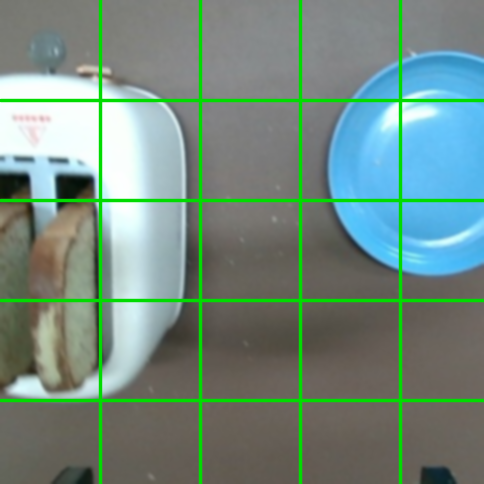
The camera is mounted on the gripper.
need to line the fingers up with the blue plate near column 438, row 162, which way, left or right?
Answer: right
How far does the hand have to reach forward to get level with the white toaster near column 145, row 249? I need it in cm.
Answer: 21.9
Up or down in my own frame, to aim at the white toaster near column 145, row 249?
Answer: up
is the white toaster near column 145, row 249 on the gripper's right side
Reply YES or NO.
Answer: NO.
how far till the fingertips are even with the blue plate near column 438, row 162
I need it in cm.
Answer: 36.2
